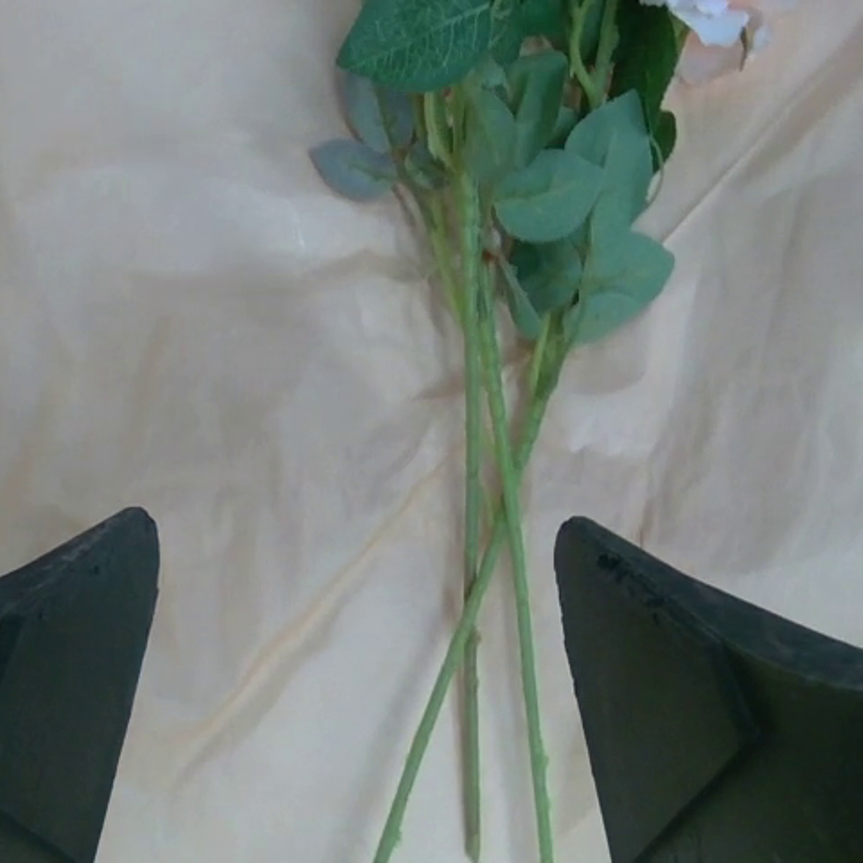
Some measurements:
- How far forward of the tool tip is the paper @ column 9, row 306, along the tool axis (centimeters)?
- 11 cm
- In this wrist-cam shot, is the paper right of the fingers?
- No
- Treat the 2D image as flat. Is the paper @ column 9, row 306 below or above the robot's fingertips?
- Above
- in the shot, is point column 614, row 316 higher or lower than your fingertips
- Higher
